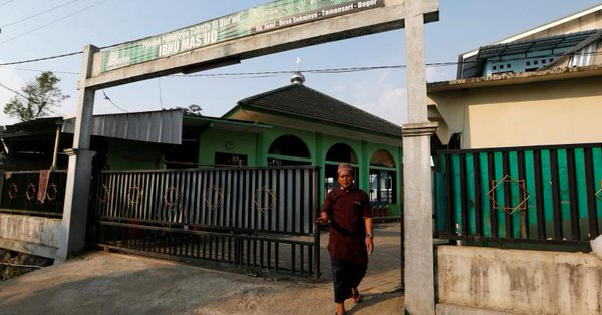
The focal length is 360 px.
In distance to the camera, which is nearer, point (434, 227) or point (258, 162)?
point (434, 227)

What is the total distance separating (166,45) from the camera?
22.6 feet

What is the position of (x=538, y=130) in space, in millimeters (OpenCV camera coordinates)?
(3460, -388, 5293)

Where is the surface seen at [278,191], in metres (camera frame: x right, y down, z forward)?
(-0.35, 0.52, 5.57)

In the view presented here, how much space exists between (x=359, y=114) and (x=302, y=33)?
1291 cm

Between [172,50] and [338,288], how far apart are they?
17.2ft

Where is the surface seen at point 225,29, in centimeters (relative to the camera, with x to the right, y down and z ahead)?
(-129, -218, 619)

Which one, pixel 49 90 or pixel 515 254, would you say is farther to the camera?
pixel 49 90

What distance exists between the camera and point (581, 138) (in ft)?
16.8

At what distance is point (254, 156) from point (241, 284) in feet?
24.8

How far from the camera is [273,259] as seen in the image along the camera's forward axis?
723cm

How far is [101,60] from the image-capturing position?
310 inches

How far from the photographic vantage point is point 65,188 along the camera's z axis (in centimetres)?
810

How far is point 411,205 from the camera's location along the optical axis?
421 cm

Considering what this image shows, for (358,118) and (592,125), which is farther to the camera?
(358,118)

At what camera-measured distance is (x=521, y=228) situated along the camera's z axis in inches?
150

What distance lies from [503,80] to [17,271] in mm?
10903

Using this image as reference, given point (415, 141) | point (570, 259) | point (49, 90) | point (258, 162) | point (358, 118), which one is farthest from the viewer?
point (49, 90)

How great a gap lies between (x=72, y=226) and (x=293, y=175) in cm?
534

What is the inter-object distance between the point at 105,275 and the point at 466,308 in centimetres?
567

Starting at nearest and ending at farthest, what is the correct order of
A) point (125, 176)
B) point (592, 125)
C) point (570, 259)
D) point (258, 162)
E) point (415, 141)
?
point (570, 259)
point (415, 141)
point (592, 125)
point (125, 176)
point (258, 162)

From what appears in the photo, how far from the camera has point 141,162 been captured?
1138 cm

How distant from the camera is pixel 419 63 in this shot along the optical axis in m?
4.34
